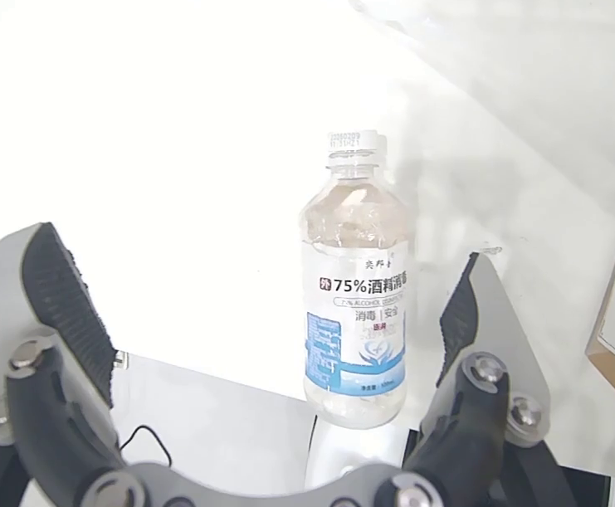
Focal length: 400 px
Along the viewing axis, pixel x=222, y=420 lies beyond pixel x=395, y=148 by 85.1 centimetres.
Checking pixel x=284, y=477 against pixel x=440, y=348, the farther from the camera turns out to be pixel x=284, y=477.
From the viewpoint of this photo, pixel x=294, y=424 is 107.2 centimetres away.
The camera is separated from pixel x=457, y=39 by 23.8 centimetres.
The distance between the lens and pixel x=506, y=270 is 26.9 centimetres.
